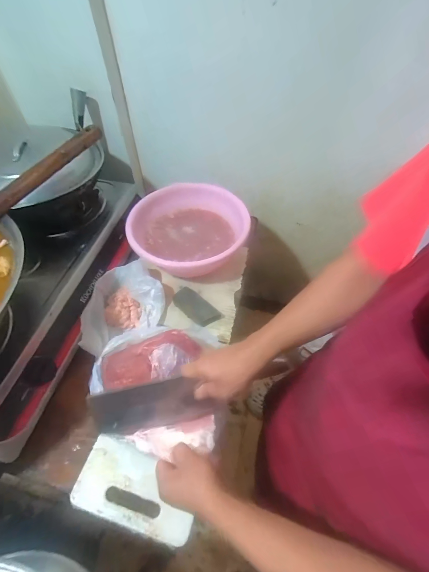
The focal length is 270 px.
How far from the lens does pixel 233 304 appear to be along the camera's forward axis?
0.668m

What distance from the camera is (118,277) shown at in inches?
27.17

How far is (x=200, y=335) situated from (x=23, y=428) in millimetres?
354

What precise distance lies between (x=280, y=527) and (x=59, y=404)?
0.432m

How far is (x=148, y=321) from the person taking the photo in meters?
0.623

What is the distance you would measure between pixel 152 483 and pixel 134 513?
44 mm

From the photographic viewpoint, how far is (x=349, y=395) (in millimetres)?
228

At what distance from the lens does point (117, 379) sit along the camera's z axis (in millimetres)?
426

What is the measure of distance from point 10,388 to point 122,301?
0.826ft

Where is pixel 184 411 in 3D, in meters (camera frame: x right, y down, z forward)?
(-0.048, 0.200, 0.431)

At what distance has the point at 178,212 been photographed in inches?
30.05

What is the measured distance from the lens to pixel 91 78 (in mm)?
682

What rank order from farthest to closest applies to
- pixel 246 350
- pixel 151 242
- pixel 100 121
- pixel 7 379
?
pixel 100 121 → pixel 151 242 → pixel 7 379 → pixel 246 350

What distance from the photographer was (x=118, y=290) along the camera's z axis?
67.4cm

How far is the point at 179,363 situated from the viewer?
445 mm

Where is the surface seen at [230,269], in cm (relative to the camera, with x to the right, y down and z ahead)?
(4.4, -4.5, 73.5)

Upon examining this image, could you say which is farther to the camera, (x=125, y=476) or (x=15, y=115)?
(x=15, y=115)

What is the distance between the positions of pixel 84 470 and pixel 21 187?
1.678 feet

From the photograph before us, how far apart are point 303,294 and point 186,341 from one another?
0.211m

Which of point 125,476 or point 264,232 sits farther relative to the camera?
point 264,232

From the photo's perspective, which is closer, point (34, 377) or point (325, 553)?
point (325, 553)

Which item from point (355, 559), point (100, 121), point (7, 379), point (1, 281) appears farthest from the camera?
point (100, 121)

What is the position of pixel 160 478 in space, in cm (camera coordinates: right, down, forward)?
(-7.4, 26.5, 37.0)
